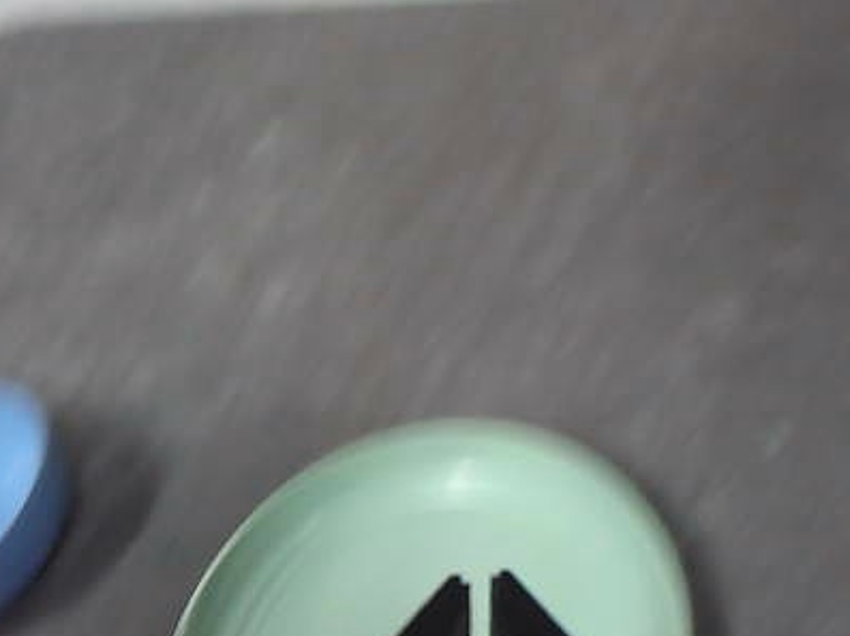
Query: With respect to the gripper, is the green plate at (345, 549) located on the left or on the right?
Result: Easy: left.
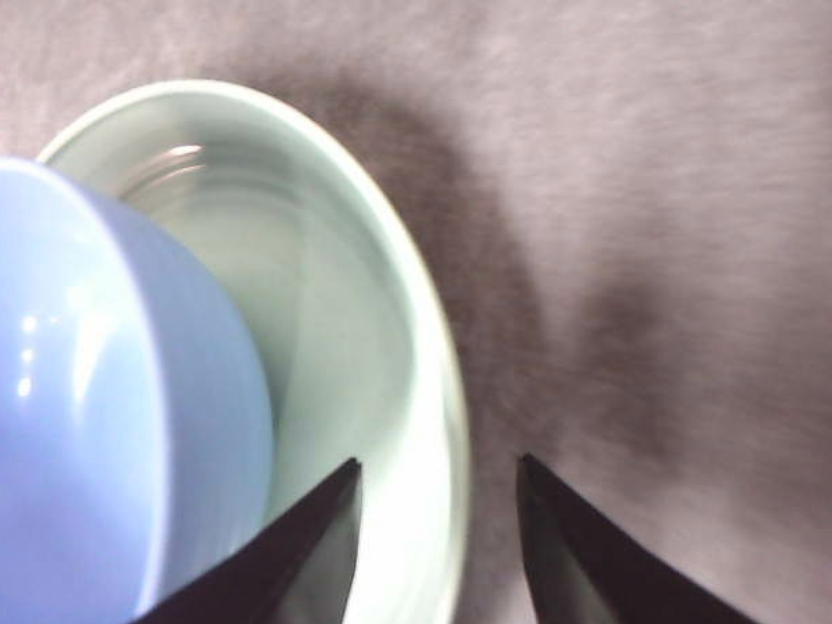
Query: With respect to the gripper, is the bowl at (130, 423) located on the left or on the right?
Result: Easy: left.
